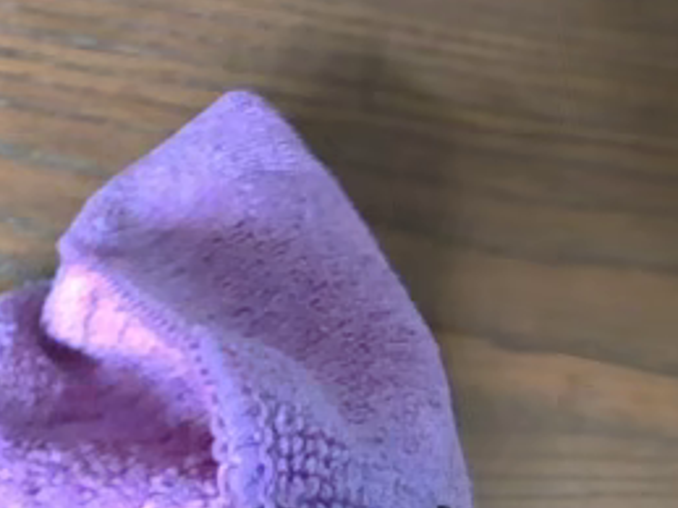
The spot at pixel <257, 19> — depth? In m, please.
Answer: approx. 0.244 m
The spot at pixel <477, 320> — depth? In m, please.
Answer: approx. 0.237 m
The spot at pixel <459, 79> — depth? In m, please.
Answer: approx. 0.247 m
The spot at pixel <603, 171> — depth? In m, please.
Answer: approx. 0.247 m
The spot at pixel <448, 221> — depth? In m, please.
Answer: approx. 0.240 m
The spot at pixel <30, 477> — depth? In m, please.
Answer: approx. 0.195 m
